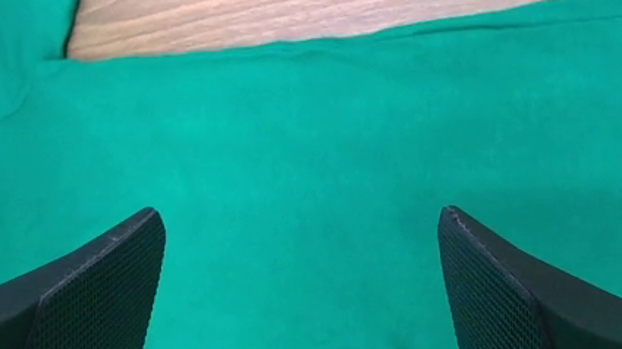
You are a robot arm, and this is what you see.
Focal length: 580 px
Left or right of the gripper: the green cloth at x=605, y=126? right
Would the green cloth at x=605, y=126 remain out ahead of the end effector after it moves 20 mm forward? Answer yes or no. yes
